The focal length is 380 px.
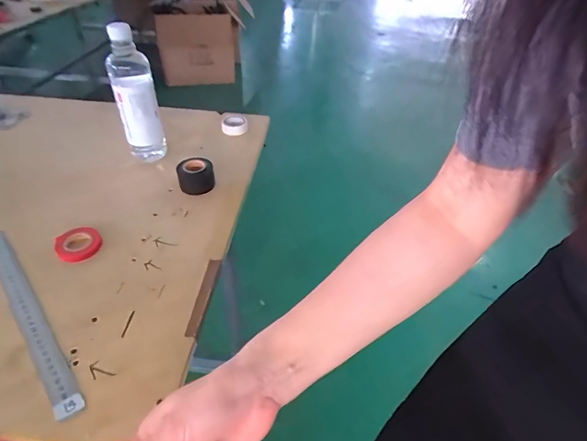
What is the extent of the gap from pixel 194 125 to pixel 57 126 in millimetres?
261

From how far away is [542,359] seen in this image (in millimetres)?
482

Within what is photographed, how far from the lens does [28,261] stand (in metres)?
0.524

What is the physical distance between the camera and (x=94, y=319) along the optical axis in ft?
1.499

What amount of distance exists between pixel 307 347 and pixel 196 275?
254mm

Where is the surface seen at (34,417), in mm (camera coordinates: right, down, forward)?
(-251, 191, 369)

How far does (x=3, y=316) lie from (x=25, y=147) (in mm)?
378

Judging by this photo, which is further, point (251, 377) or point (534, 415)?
point (534, 415)

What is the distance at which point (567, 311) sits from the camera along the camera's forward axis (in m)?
0.479

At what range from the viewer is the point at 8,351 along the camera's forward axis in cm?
41.9

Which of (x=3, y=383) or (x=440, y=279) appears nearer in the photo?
(x=440, y=279)

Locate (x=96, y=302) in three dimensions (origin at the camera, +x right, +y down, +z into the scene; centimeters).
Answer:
(-24.6, 10.3, 47.6)

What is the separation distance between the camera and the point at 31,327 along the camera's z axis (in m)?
0.443

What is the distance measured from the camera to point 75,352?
42.5 centimetres

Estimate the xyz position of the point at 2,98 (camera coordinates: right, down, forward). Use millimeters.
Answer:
(-632, -263, 824)

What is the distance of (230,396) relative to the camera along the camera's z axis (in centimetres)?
27.6

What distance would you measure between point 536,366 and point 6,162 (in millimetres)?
891

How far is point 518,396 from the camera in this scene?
482 mm

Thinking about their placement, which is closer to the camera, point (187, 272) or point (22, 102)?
point (187, 272)

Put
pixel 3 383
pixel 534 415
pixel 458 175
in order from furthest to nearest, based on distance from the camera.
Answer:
1. pixel 534 415
2. pixel 3 383
3. pixel 458 175

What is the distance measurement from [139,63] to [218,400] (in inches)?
21.94

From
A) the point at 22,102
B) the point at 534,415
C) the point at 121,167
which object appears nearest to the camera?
the point at 534,415

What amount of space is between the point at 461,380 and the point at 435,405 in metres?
0.061
